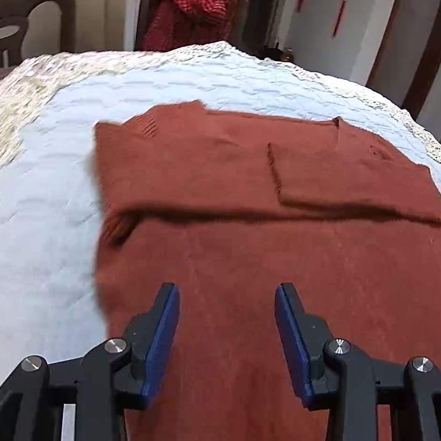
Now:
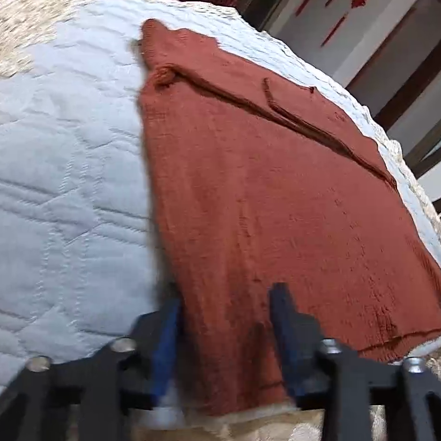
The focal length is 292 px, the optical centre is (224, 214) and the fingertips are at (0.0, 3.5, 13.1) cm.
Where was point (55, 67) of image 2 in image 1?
out of view
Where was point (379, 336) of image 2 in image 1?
out of view
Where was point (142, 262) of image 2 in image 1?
out of view
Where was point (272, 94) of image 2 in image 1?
[280, 173]
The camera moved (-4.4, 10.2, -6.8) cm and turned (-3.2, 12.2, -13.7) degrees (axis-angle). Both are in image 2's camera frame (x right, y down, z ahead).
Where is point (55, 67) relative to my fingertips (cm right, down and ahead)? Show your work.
In image 1: out of view, so can't triangulate
Depth by eye ≈ 17.7 cm
Right of the camera ≈ -13.1 cm
Down from the camera ≈ -11.4 cm
From the fingertips = (right, down, depth) − fingertips = (-13.1, -11.4, 17.7) − (0.0, 3.5, 13.1) = (-13.1, -14.9, 4.6) cm
Is that point where the fingertips would close? no
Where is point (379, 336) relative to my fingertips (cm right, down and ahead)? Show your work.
In image 1: out of view, so can't triangulate
Depth by eye ≈ 14.2 cm
Right of the camera ≈ 9.1 cm
Down from the camera ≈ 7.1 cm
From the fingertips = (right, down, depth) − fingertips = (9.1, 7.1, 14.2) − (0.0, 3.5, 13.1) = (9.1, 3.6, 1.1) cm
Is that point where the fingertips would close? no
